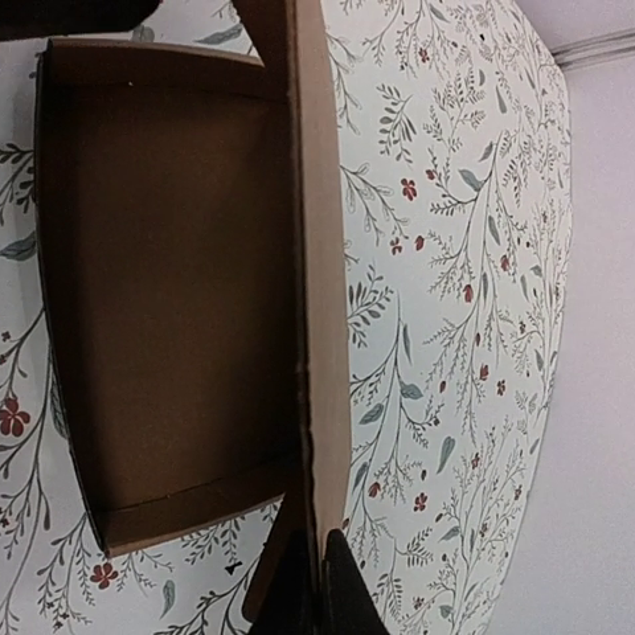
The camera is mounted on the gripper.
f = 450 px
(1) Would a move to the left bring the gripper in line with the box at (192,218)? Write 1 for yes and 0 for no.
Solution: 1
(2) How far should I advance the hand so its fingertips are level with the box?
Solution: Around 13.7 centimeters.
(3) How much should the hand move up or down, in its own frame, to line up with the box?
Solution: Up 4.3 centimeters.
